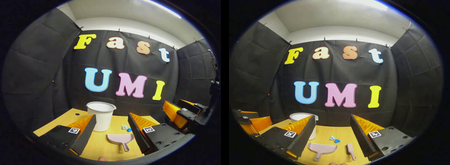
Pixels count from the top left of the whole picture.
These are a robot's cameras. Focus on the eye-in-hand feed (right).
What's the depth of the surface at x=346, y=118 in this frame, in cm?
72.1 centimeters
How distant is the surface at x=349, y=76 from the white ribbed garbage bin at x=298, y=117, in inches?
26.9 inches
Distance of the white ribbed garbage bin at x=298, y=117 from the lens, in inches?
18.1 inches
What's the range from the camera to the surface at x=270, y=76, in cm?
60.1 centimeters
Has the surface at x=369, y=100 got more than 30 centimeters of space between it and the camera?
yes
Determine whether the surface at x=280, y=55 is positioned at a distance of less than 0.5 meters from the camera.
no
